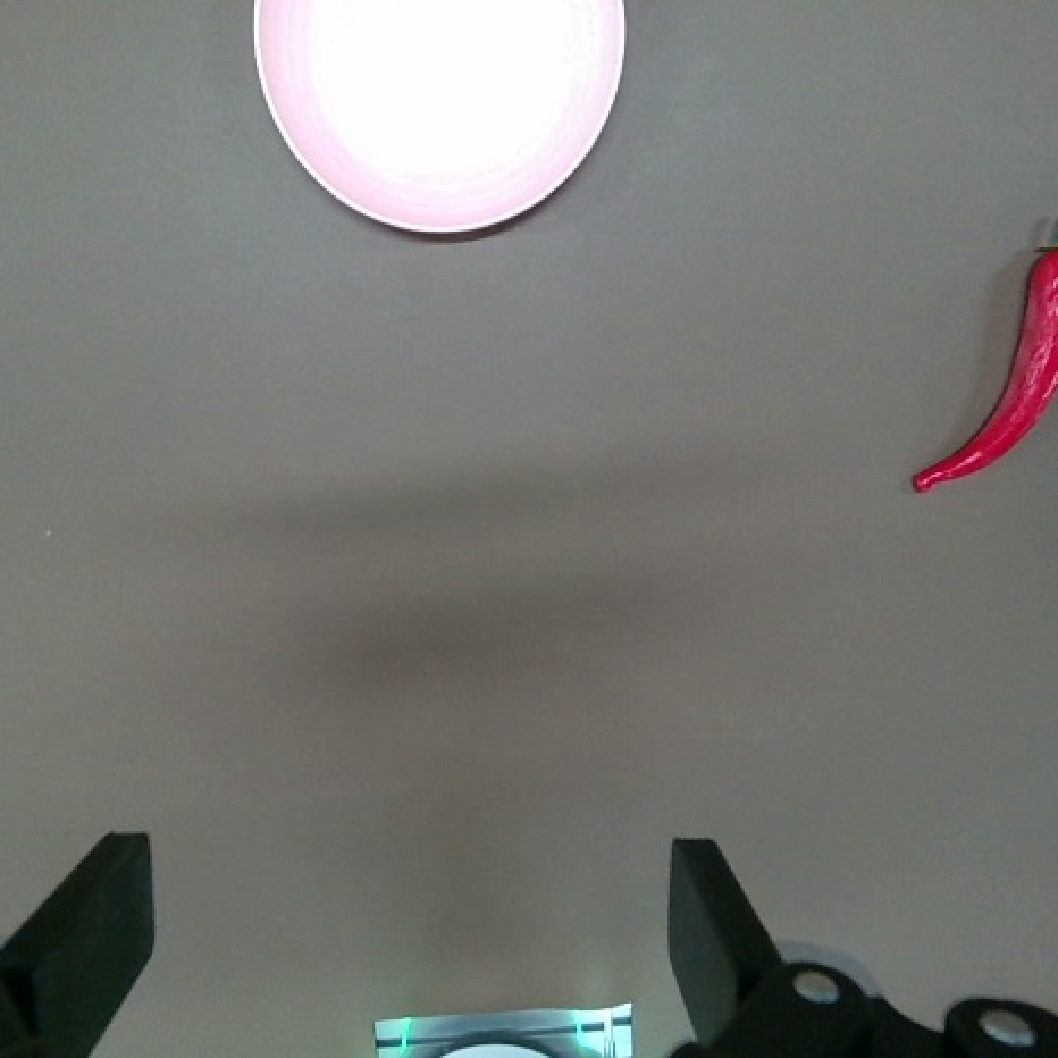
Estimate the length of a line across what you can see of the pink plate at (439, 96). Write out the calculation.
Actual span ≈ 18.8 cm
Edge pixels: (266, 101), (614, 101)
Apparent span = 614 - 266 = 348 px
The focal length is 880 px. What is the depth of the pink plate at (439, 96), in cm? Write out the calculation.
Distance = focal length · actual span / apparent span = 880 · 18.8 / 348 = 47.5 cm
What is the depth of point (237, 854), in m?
0.622
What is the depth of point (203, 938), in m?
0.641
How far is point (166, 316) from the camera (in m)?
0.525
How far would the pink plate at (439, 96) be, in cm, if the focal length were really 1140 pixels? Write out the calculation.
Distance = focal length · actual span / apparent span = 1140 · 18.8 / 348 = 61.6 cm
